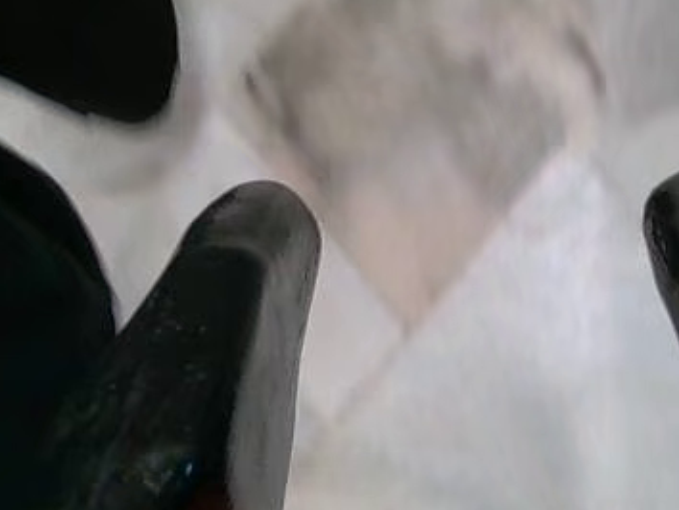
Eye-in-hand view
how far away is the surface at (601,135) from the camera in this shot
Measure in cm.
That's 66.8 cm.

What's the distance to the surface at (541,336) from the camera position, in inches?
Estimated at 25.5 in.

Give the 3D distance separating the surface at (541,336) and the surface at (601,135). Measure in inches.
Around 7.3 in, point to point.

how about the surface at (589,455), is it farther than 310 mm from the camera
yes

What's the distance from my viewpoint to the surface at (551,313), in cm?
Somewhere near 64.9 cm.

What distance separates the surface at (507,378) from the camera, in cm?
It's about 64.8 cm away.

